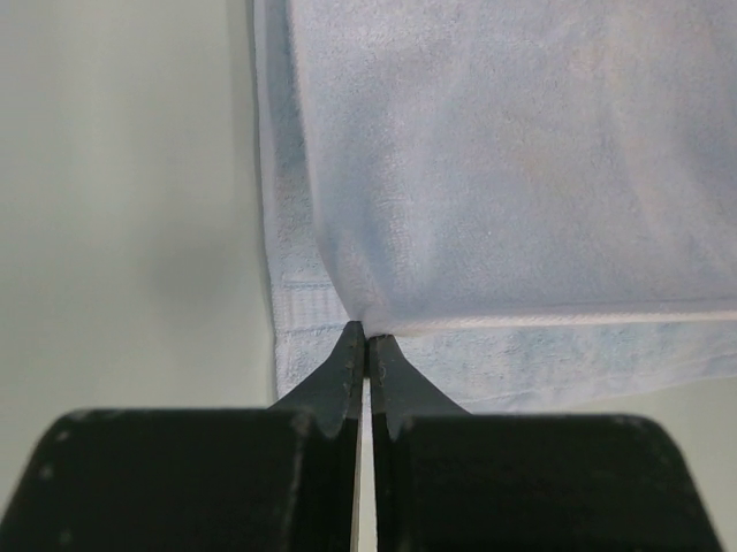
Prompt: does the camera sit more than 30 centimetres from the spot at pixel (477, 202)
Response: No

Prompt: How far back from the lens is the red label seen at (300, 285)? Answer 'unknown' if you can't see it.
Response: unknown

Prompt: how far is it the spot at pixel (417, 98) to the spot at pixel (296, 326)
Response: Straight line: 12 centimetres.

